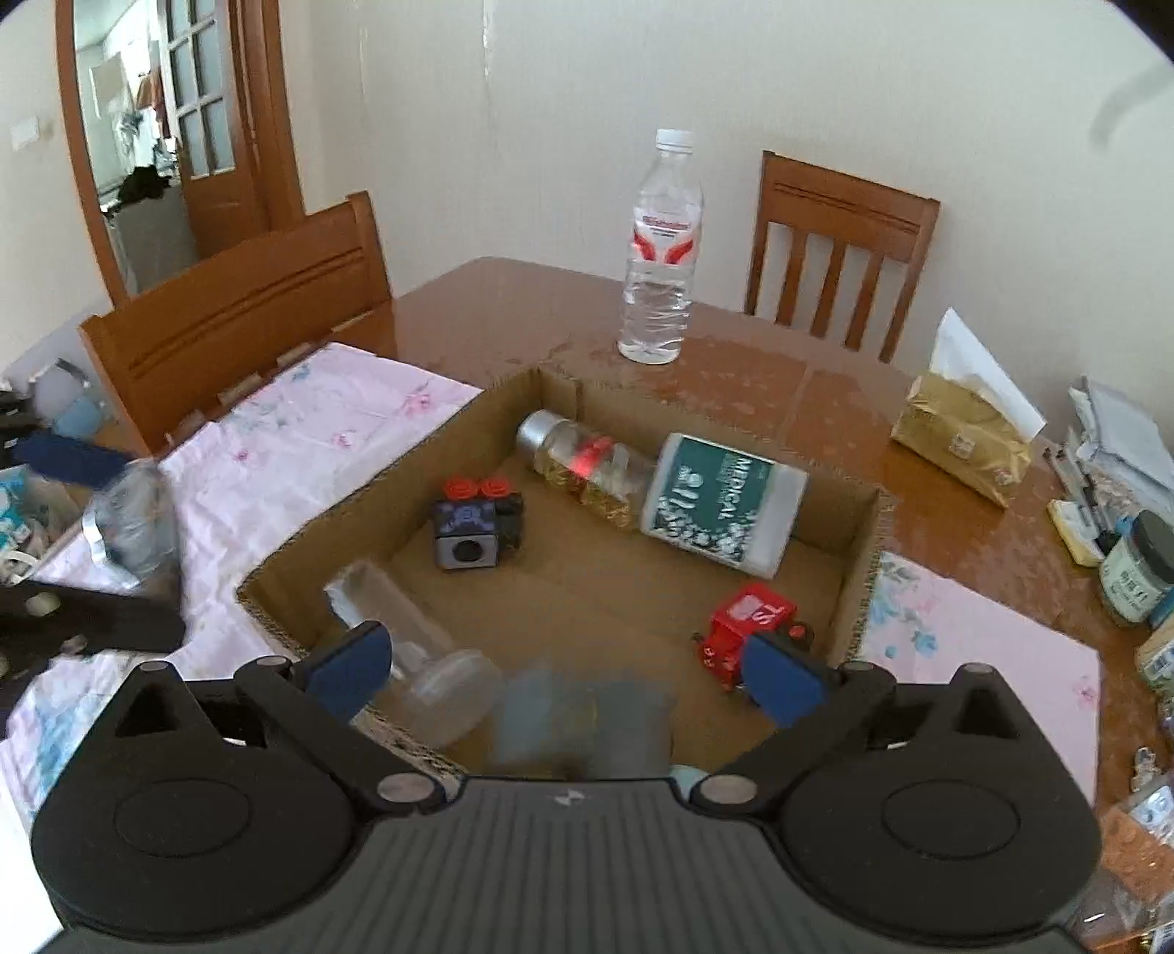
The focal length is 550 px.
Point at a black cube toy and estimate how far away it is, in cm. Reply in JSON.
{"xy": [473, 524], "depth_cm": 29.2}
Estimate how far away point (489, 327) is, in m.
0.557
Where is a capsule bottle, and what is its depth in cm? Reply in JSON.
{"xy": [579, 459], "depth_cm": 32.2}
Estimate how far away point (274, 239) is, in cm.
51.4
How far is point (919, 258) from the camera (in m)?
0.853
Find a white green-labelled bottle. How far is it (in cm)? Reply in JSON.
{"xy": [723, 511], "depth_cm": 28.9}
